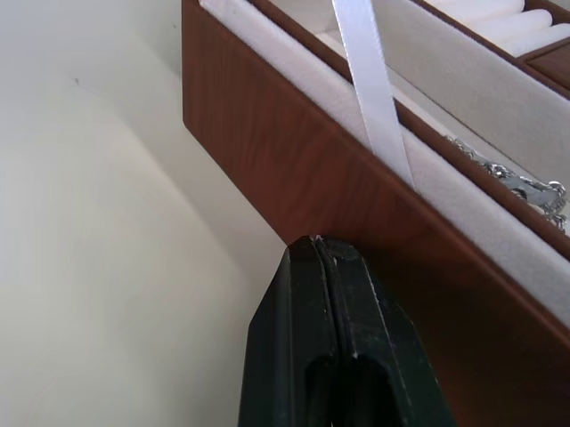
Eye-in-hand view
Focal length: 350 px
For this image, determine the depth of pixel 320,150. 8.6 centimeters
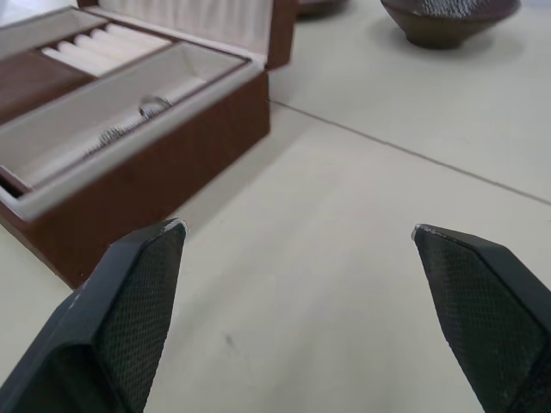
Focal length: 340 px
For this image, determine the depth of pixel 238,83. 21.2 centimeters
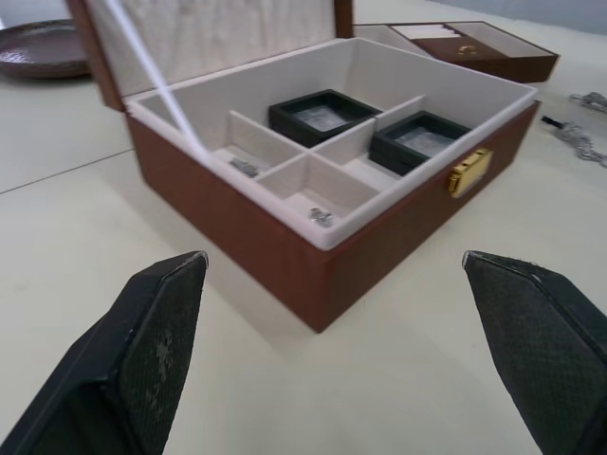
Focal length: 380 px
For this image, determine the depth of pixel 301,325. 17.7 centimeters
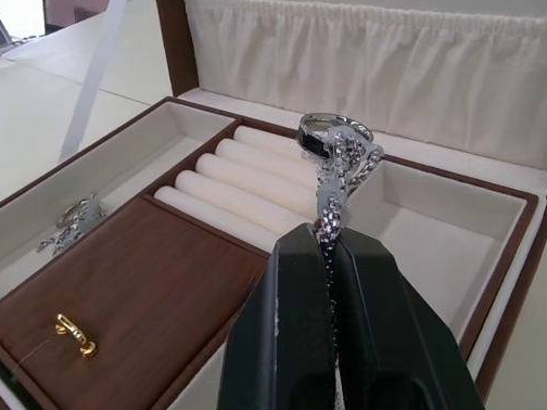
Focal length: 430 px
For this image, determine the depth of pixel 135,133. 24.5 centimeters
